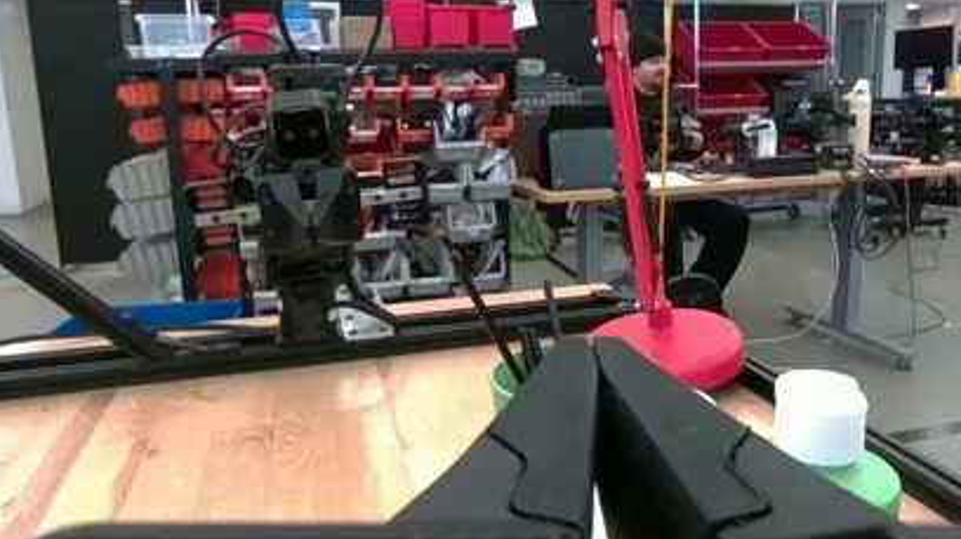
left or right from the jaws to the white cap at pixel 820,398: Right
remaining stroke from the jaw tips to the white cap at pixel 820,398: 10.4 cm
